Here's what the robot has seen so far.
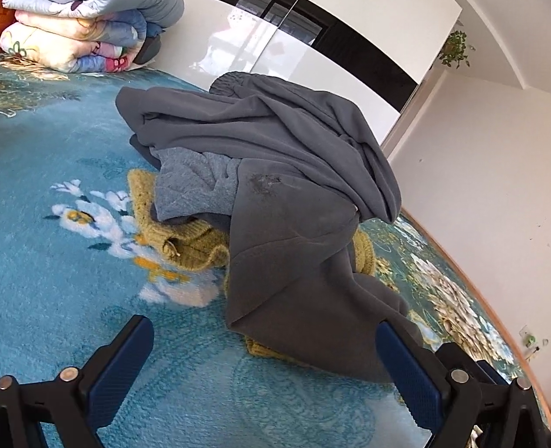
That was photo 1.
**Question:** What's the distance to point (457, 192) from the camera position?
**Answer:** 2.175 m

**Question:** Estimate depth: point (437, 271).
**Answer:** 0.683 m

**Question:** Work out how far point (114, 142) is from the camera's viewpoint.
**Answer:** 0.316 m

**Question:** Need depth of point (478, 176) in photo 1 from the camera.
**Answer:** 1.971 m

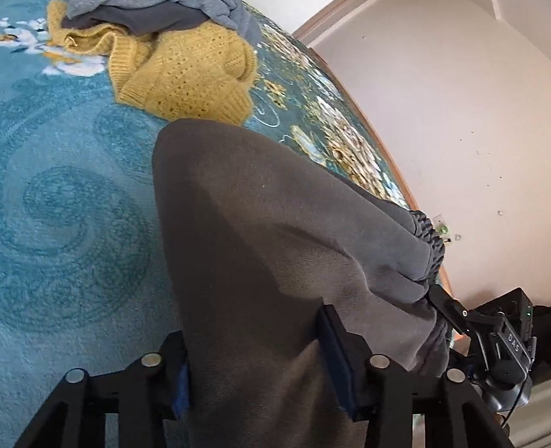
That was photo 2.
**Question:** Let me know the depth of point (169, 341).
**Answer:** 0.085 m

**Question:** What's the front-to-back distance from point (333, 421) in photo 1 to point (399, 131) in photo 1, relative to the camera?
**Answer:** 2.990 m

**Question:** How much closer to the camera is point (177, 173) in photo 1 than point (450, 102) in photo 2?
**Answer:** 1.557 m

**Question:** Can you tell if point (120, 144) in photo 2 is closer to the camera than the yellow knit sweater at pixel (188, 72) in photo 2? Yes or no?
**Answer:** yes

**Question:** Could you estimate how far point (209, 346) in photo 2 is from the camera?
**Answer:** 0.086 m

